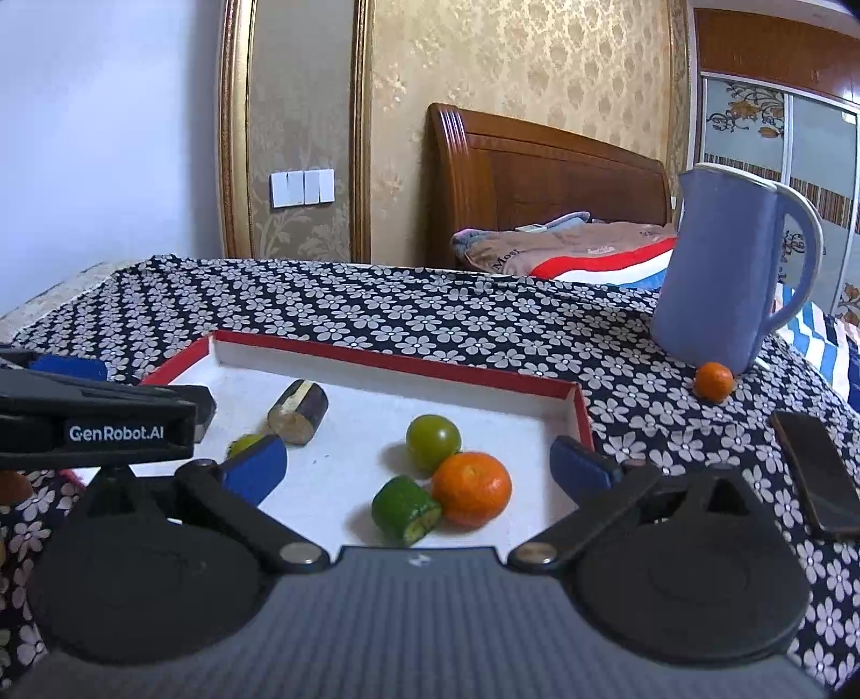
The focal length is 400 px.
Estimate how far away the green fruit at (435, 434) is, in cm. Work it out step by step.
Actual size ≈ 3.3 cm
Endpoints: (410, 456), (452, 422)
Size in the image = sqrt((452 - 410)^2 + (456 - 422)^2) = 54 px
Depth = focal length * actual size / size in the image = 400 * 3.3 / 54 = 24.4 cm
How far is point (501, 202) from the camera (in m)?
1.28
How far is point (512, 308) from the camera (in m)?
0.50
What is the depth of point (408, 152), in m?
1.16
